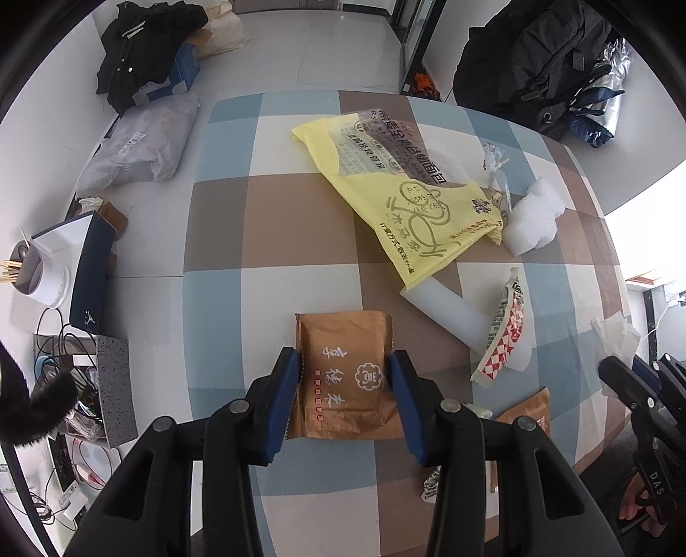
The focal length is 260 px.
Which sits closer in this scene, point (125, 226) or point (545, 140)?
point (545, 140)

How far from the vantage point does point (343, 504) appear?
0.363ft

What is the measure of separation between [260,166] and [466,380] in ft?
0.60

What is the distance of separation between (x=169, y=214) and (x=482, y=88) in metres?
0.77

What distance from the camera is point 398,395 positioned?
9.8cm

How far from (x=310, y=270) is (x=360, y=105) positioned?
0.15 meters

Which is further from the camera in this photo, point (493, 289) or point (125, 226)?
point (125, 226)

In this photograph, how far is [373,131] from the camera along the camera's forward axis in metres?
0.16

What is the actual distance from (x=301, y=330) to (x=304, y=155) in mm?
114

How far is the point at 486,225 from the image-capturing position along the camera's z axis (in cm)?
14.4

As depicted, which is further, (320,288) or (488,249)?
(488,249)

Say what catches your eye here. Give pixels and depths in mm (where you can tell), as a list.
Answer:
- checked table (266, 240): 140 mm
- brown snack packet (343, 339): 118 mm
- white foam strip (446, 309): 133 mm
- tissue (613, 334)
- yellow plastic bag (407, 202): 142 mm
- floor (343, 47)

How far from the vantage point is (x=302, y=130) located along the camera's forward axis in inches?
5.87

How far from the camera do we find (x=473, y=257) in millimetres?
156

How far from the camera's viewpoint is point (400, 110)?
7.12 inches

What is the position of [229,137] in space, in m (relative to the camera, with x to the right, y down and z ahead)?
(-0.082, -0.112, 0.154)

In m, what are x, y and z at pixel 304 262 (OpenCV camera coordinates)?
(-0.020, -0.016, 0.140)

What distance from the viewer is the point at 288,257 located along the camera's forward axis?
13.9 centimetres
